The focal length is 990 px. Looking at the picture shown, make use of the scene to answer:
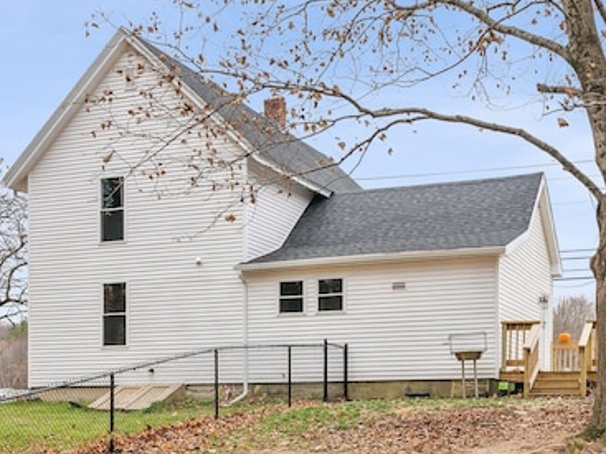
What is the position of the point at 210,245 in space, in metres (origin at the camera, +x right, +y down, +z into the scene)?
(-2.01, 0.39, 21.63)

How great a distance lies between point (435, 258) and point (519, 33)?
30.9 ft

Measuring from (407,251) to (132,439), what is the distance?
8689mm

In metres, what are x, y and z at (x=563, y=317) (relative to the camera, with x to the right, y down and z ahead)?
(18.46, 6.41, 70.95)

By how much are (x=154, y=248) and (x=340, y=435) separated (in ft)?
34.9

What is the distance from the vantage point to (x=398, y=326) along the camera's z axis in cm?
2034

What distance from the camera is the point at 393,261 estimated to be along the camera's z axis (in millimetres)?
20332

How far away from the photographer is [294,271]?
2123cm

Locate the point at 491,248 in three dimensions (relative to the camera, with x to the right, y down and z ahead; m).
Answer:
(3.61, 0.41, 19.15)

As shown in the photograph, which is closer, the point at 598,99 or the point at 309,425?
the point at 598,99

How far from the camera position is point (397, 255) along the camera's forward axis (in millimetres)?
19982

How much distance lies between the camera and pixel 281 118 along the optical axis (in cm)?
2537

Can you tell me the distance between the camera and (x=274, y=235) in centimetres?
2251

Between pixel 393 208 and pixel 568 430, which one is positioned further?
pixel 393 208

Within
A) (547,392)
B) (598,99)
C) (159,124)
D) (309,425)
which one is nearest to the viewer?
(598,99)

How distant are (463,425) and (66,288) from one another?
42.0 feet

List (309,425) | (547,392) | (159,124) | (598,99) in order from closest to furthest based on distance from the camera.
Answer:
(598,99) < (309,425) < (547,392) < (159,124)

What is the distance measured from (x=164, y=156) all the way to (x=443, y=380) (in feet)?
25.3

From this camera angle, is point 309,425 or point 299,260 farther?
point 299,260

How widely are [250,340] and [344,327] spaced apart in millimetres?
2083

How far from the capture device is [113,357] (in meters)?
22.3

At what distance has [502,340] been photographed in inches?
774

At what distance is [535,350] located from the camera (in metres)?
19.0
